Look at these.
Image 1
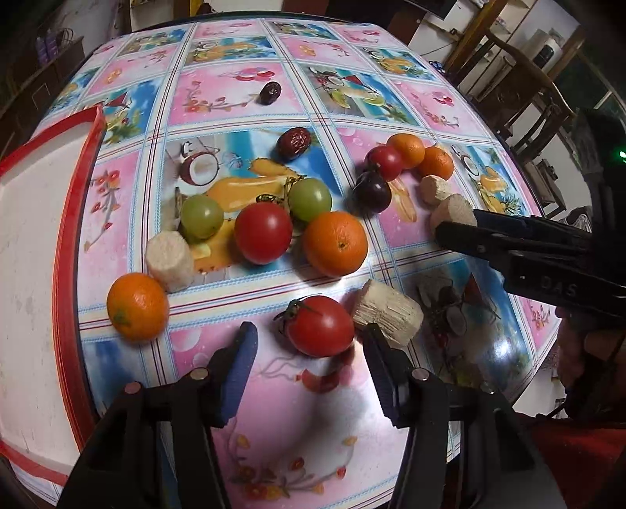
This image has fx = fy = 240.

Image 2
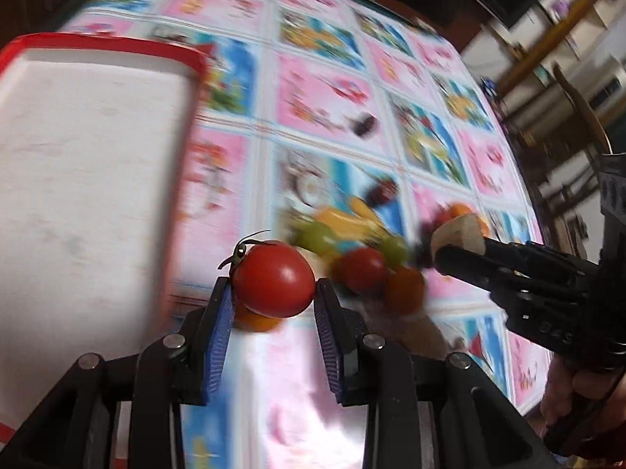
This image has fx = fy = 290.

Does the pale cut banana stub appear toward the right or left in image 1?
left

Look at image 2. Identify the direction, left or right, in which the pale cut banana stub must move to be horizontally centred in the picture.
left

